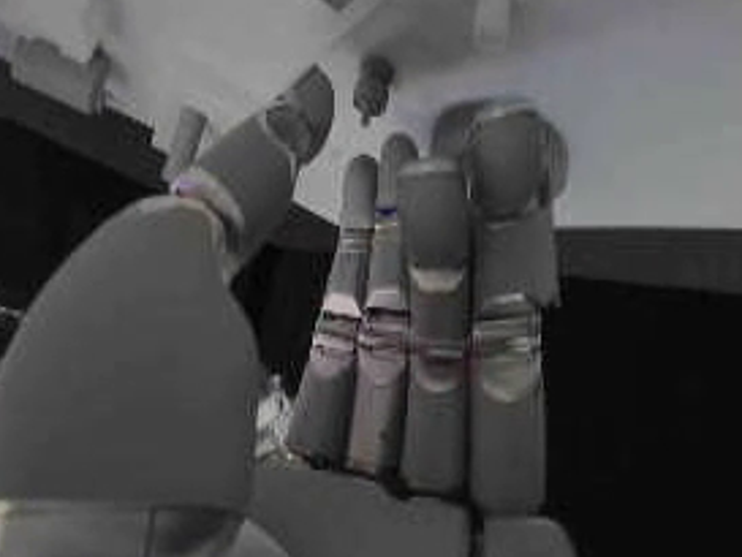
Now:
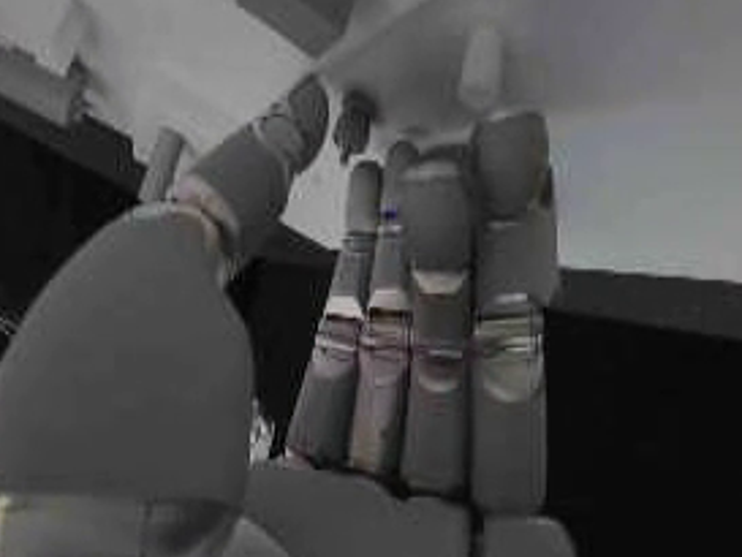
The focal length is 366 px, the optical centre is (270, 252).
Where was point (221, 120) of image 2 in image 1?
[242, 95]
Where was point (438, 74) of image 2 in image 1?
[453, 28]
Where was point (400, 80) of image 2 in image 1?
[417, 33]
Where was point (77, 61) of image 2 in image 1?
[99, 49]
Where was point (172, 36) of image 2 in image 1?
[196, 12]
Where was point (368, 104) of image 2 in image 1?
[385, 66]
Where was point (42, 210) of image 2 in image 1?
[61, 209]
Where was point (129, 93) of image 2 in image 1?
[151, 77]
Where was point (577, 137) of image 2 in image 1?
[587, 80]
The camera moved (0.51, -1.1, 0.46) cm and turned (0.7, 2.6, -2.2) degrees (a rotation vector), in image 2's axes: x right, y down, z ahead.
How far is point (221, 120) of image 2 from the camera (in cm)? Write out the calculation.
Match in image 1: (242, 95)
Lens distortion: too large to triangulate
Depth by eye: about 18.1 cm
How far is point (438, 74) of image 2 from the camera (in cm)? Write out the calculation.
Match in image 1: (453, 28)
Lens distortion: too large to triangulate
Depth by eye: about 9.8 cm
